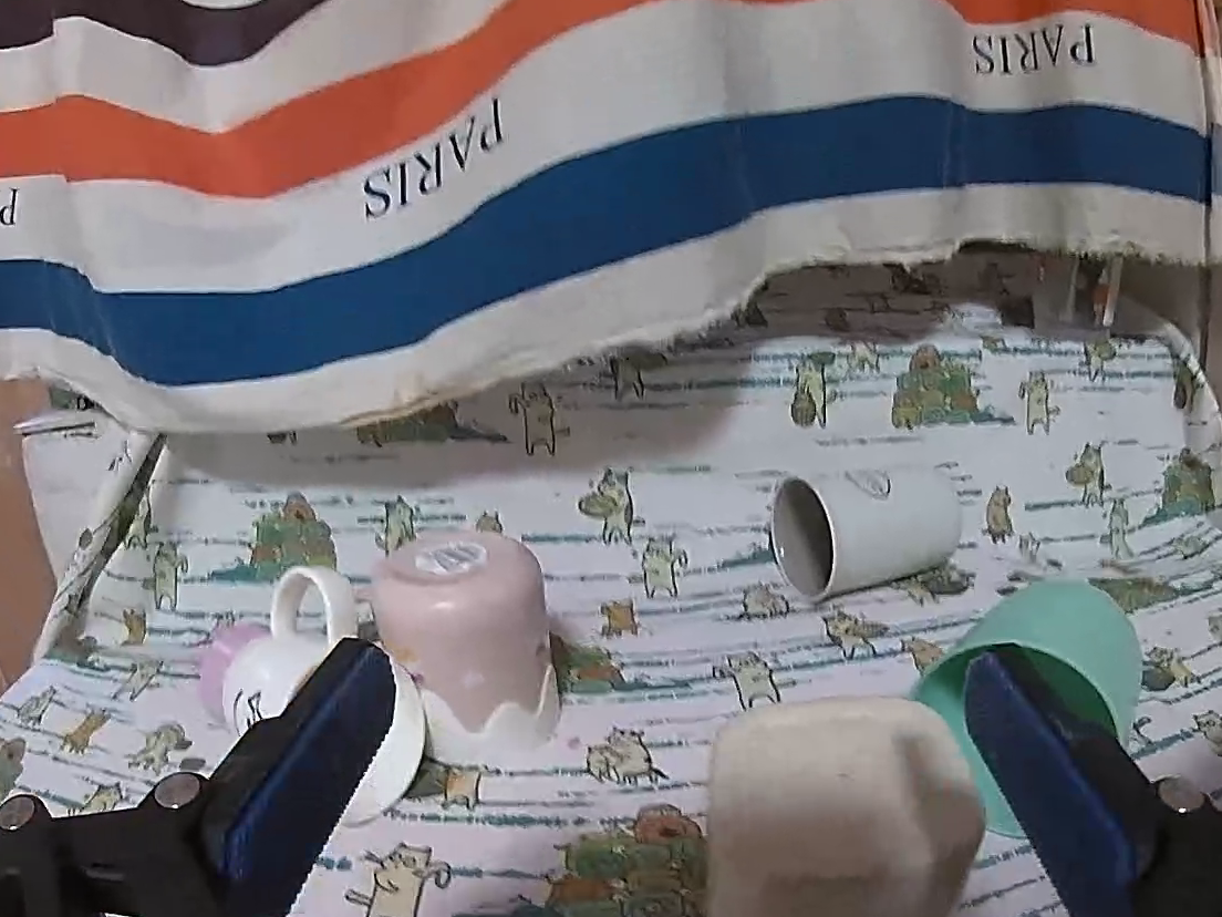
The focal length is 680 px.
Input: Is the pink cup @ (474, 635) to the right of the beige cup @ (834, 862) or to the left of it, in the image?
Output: left
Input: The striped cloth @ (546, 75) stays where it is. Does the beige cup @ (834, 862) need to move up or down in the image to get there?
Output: up
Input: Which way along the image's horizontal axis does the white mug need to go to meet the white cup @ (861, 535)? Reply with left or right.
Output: right
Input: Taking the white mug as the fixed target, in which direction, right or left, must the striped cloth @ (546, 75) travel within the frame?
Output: left
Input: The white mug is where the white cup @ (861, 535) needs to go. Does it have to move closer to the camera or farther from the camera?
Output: closer
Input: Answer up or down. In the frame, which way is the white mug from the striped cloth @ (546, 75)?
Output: down
